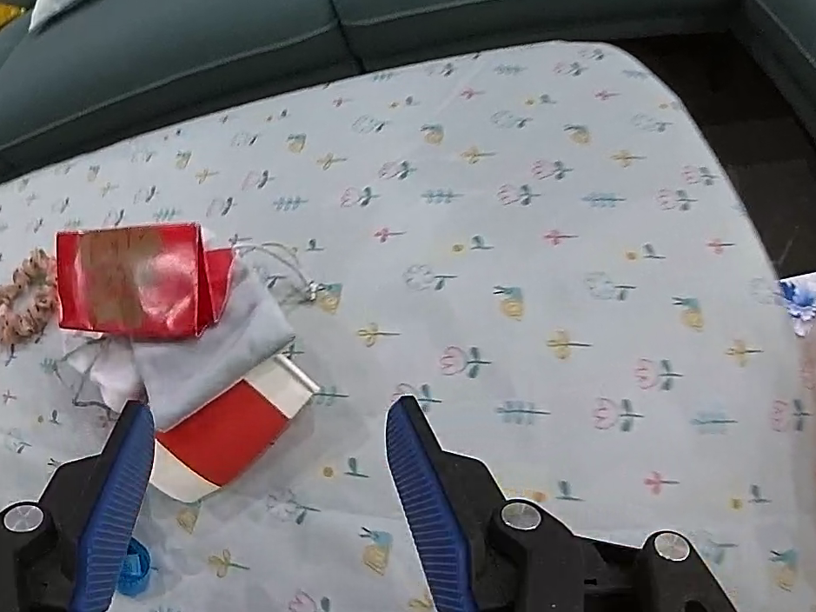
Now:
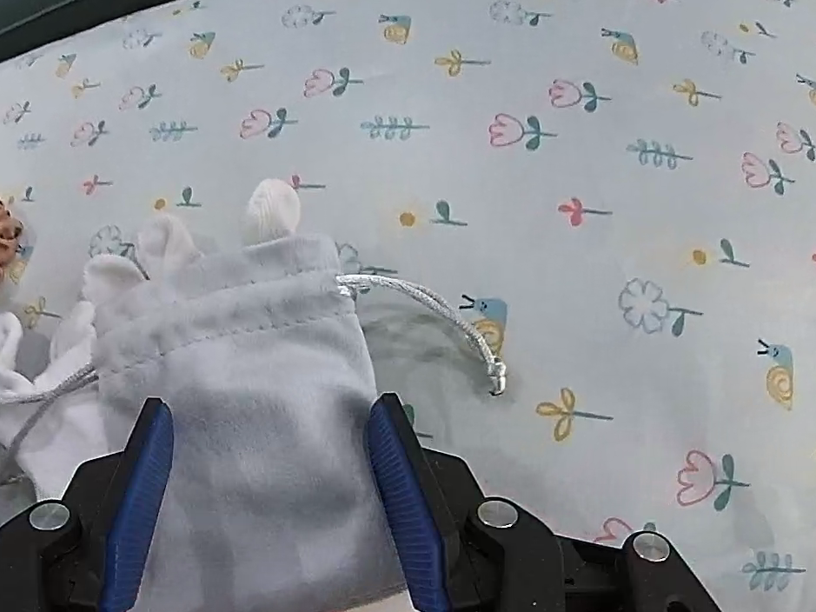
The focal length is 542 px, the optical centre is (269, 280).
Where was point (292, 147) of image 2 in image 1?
[236, 219]
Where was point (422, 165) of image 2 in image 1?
[304, 222]
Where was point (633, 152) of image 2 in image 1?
[426, 198]
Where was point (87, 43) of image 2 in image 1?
[105, 158]
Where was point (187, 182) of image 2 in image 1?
hidden
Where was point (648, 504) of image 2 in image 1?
[425, 376]
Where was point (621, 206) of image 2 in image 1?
[414, 229]
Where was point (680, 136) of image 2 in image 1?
[459, 184]
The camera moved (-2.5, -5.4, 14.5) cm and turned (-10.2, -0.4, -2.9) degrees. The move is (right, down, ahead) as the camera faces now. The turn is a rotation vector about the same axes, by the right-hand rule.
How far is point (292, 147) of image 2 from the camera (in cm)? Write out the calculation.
Match in image 1: (236, 219)
Lens distortion: small
Without the rotation = (236, 219) rotated by (10.2, 0.4, 2.9) degrees = (244, 117)
Disparity in x = 244 - 292 = -48 px
Pixels from centre = 244 - 269 = -25 px
Depth = (focal length * move right - pixels from centre * move ahead) / disparity = (542 * (-2.5) - (-25) * 14.5) / (-48) = (-1355 - (-362.5)) / (-48) = -992.5 / (-48) = 20.7 cm
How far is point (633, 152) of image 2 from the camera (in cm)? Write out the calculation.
Match in image 1: (426, 198)
Lens distortion: too large to triangulate
Depth by eye ~ 14.9 cm
